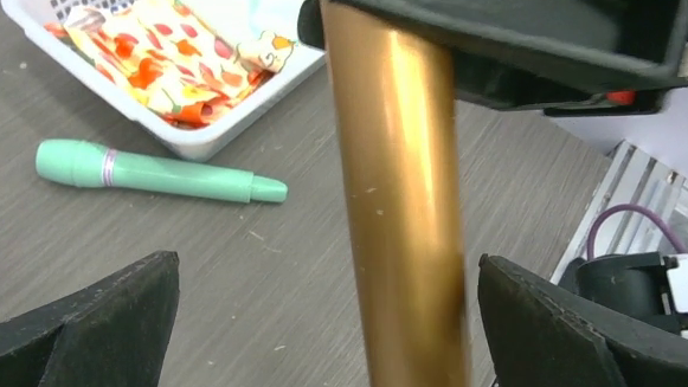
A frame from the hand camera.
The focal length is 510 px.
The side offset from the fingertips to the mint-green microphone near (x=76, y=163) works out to 23.7 cm to the left.
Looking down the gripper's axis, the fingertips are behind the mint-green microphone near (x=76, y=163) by 24.7 cm.
